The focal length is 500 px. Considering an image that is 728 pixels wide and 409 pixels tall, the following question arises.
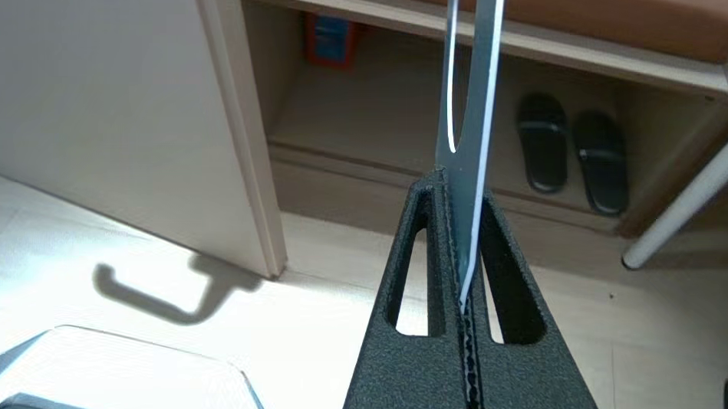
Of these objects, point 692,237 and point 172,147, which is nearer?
point 172,147

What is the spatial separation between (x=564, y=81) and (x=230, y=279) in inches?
35.84

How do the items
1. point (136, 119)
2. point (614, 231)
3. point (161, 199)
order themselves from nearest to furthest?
point (136, 119) → point (161, 199) → point (614, 231)

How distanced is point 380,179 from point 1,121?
2.279 ft

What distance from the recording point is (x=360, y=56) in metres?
1.22

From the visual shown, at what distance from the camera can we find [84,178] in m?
0.95

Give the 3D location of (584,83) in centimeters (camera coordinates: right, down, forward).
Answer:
(54.7, -30.2, 120.1)

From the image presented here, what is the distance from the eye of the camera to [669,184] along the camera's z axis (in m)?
0.90

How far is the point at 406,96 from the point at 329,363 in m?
0.63

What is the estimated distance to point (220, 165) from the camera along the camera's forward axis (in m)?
0.72

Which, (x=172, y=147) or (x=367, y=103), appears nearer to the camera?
(x=172, y=147)

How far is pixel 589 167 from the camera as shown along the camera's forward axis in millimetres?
1058

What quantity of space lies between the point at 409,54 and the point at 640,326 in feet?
2.66

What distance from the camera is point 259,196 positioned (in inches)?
29.92

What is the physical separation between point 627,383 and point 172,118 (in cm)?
90.6

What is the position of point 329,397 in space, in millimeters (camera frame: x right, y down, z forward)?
(-60, 339, 868)

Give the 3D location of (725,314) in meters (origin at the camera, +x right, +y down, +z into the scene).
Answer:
(0.756, 0.230, 0.975)

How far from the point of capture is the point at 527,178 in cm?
107.3

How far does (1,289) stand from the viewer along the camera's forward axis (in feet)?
3.21

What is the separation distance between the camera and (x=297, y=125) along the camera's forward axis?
1.12 metres

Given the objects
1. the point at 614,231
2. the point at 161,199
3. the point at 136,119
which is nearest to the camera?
the point at 136,119

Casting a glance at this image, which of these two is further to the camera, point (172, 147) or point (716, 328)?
point (716, 328)

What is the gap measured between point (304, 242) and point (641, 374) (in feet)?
2.33
